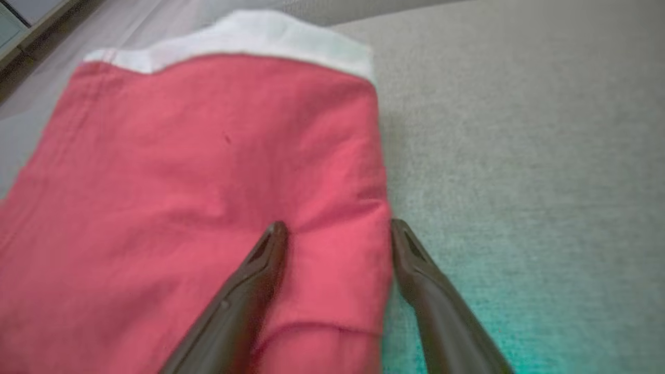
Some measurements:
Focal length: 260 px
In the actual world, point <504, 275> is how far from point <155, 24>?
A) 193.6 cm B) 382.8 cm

A

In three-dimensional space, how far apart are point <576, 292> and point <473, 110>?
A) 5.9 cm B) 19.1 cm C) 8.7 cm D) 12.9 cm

C

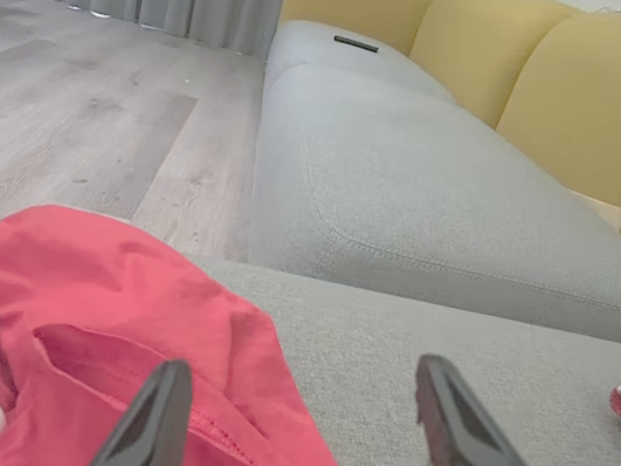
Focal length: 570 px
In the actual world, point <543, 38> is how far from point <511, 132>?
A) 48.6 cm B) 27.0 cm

B

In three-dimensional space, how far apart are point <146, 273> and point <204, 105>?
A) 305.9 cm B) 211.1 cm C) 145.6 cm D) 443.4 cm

B

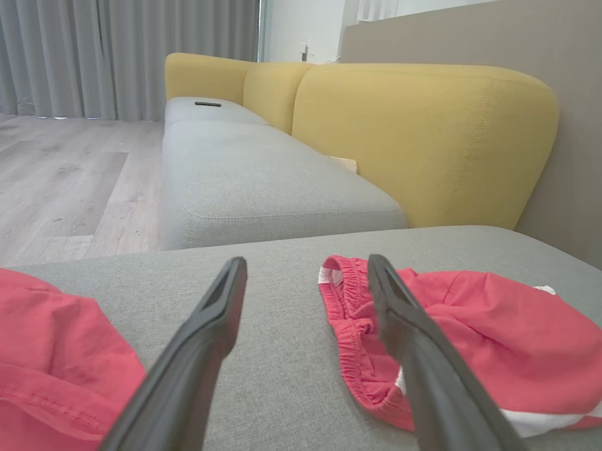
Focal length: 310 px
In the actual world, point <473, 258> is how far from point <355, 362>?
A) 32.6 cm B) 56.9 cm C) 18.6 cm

A

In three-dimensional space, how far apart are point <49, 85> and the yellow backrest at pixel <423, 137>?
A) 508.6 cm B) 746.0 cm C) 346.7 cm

C

